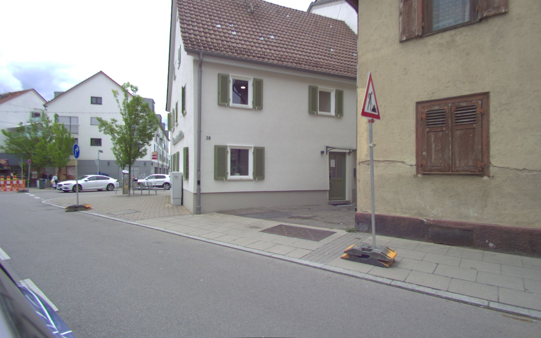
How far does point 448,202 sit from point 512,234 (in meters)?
1.03

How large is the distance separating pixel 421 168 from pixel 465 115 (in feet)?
3.92

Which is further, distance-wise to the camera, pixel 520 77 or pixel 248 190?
pixel 248 190

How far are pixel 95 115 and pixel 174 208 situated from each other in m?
33.9

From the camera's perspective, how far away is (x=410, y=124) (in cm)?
583

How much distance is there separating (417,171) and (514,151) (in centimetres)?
152

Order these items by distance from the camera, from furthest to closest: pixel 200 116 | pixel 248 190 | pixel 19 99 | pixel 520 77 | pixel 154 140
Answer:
pixel 19 99
pixel 154 140
pixel 248 190
pixel 200 116
pixel 520 77

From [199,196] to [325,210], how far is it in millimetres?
4825

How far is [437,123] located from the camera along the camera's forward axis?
5476mm

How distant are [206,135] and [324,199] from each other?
5368mm

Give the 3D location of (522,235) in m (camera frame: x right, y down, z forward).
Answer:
(4.26, 1.08, 4.67)

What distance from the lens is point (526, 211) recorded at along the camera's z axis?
465cm

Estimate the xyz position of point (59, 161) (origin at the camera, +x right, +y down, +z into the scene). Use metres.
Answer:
(-21.31, -0.67, 28.93)

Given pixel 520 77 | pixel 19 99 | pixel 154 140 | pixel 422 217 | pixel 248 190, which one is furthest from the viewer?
pixel 19 99

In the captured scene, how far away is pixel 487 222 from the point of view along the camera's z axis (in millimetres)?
4995

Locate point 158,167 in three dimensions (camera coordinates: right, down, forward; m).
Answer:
(-19.33, -0.06, 50.24)

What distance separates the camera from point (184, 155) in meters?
10.8

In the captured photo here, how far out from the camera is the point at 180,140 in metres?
12.5

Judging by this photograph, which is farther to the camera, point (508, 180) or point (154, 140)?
point (154, 140)

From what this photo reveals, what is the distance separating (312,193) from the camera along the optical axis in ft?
37.3

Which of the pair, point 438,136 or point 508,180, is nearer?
point 508,180

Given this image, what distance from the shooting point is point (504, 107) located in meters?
4.82

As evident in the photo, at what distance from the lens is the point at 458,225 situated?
17.2 ft
